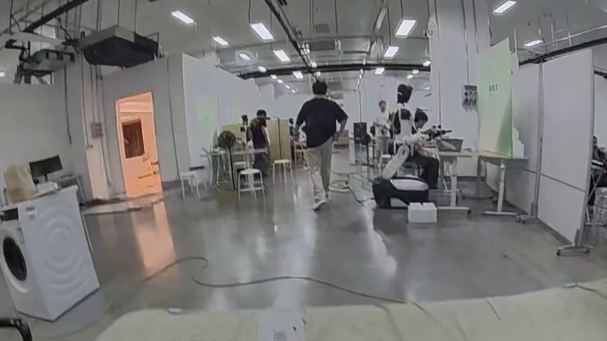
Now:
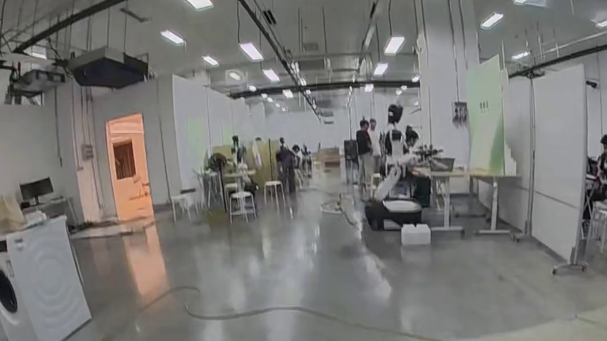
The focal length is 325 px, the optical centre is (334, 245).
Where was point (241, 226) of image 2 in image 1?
[249, 202]
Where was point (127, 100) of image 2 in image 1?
[137, 79]
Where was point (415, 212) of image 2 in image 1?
[422, 191]
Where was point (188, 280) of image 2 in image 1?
[195, 252]
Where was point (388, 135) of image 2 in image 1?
[397, 114]
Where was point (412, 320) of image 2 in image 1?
[417, 291]
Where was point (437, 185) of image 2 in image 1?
[444, 166]
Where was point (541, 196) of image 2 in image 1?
[547, 179]
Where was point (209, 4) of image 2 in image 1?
out of view
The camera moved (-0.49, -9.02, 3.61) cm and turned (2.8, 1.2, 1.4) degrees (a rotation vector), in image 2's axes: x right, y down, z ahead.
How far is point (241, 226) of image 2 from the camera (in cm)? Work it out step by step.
In image 1: (249, 202)
Lens distortion: small
Corrected for the turn = (249, 202) rotated by (-2.8, -1.2, -1.4) degrees = (241, 220)
Parallax in y = 220 - 226 = -6 px, too small to triangulate
Depth ≈ 479.0 cm
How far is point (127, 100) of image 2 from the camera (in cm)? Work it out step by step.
In image 1: (137, 79)
Lens distortion: too large to triangulate
Depth ≈ 553.2 cm
